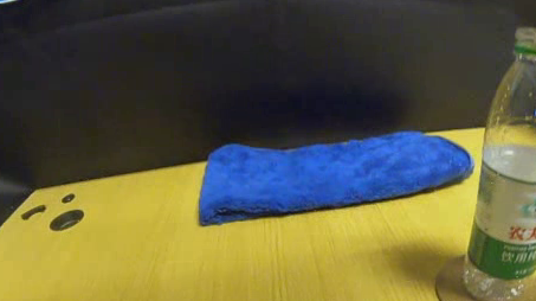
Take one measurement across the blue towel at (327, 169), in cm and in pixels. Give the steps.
Actual span ≈ 34.8 cm
Opposite edges: (202, 187), (465, 150)
Span in pixels = sqrt((465 - 202)^2 + (187 - 150)^2) = 266 px
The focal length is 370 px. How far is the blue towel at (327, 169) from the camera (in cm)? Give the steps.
Depth = focal length * actual span / span in pixels = 370 * 34.8 / 266 = 48.4 cm
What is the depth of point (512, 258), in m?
0.230
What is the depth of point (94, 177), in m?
0.538
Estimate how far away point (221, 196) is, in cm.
43.7
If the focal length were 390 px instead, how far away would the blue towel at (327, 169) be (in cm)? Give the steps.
Depth = focal length * actual span / span in pixels = 390 * 34.8 / 266 = 51.0 cm
